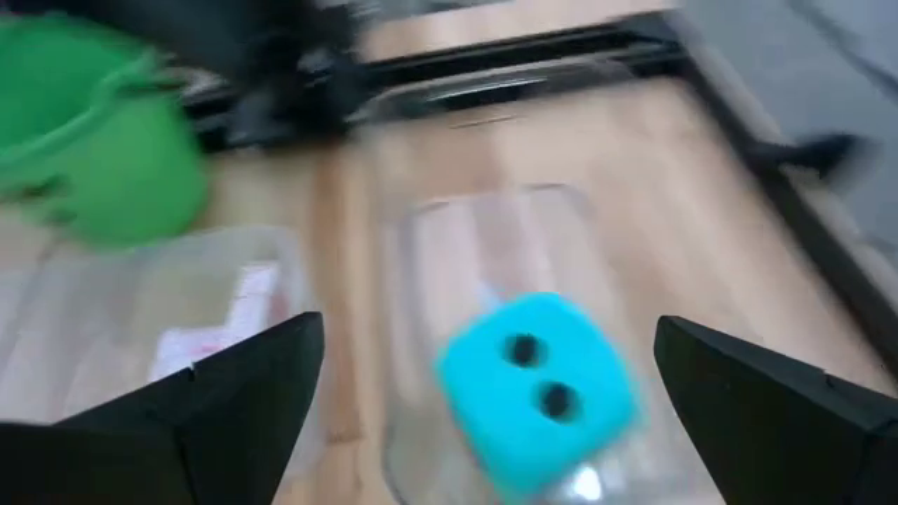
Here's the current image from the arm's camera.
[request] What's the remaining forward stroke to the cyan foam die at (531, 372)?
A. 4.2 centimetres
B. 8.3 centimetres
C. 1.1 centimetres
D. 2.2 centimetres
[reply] B.
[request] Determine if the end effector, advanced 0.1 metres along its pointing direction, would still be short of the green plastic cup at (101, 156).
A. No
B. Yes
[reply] B.
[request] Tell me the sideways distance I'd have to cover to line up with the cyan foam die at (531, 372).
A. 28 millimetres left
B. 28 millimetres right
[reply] B.
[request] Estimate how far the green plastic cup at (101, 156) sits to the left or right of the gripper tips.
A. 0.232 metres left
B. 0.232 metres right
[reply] A.
